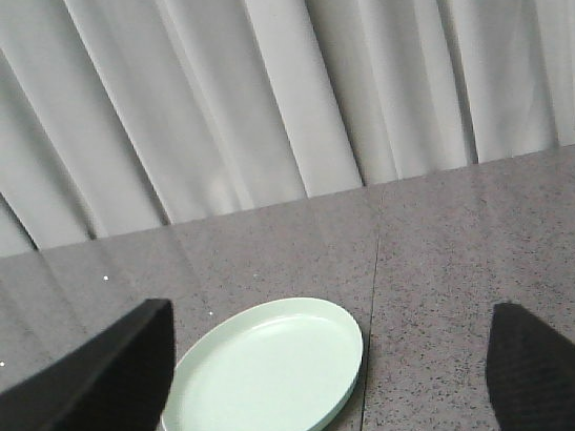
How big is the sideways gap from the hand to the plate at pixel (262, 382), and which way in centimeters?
Left by 6.4 cm.
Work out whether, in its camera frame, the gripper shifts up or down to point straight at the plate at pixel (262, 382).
Down.
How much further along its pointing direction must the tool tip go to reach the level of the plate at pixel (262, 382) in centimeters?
~28.2 cm.
